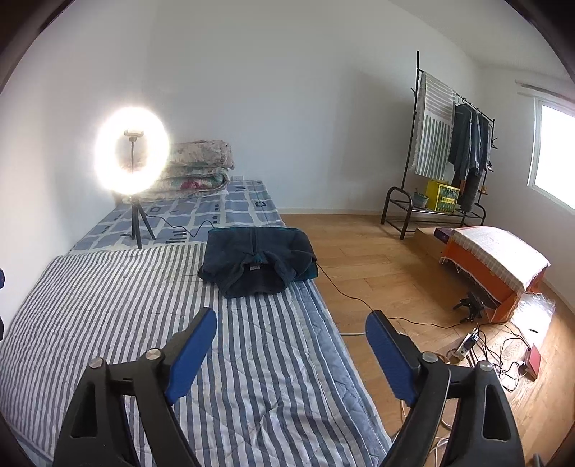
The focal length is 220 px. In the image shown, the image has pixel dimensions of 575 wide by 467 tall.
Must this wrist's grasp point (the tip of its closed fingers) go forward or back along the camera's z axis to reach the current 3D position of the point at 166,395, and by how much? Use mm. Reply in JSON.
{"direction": "back", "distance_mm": 74}

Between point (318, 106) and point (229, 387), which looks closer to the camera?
point (229, 387)

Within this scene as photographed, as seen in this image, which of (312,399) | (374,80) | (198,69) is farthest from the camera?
(374,80)

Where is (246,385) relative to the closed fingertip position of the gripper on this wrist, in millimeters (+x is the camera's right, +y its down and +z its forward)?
(-73, 195, 189)

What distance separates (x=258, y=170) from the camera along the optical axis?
1840 mm

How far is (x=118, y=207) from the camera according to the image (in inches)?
42.83

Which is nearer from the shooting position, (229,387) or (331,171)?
(229,387)

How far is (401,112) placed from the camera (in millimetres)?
1795

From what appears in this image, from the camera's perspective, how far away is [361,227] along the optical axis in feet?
6.41

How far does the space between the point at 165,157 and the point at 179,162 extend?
0.57 m

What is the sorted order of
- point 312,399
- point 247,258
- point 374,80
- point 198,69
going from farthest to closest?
1. point 374,80
2. point 198,69
3. point 247,258
4. point 312,399

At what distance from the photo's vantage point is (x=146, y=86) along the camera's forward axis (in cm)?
122.0

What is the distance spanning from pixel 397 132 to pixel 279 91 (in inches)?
49.86

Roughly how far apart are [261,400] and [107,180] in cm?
82.8

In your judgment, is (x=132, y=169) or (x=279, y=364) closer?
(x=279, y=364)

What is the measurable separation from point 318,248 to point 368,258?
1.166 feet

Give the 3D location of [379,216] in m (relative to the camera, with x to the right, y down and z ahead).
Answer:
(0.981, -0.339, 2.272)

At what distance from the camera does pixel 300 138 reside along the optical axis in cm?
179.1

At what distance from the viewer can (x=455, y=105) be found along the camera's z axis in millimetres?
1459

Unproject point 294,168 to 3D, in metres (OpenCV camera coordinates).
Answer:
(0.047, -0.706, 1.905)

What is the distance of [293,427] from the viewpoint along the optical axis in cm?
25.2

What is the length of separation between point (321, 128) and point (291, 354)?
6.264 feet

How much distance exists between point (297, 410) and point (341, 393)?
83 millimetres

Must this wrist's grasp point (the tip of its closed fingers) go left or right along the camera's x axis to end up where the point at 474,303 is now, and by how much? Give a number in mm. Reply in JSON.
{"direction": "right", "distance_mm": 1025}

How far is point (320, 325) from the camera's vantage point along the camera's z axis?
46.8 centimetres

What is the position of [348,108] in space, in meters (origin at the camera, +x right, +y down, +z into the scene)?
(0.550, -1.291, 1.723)

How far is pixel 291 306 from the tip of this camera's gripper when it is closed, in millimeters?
386
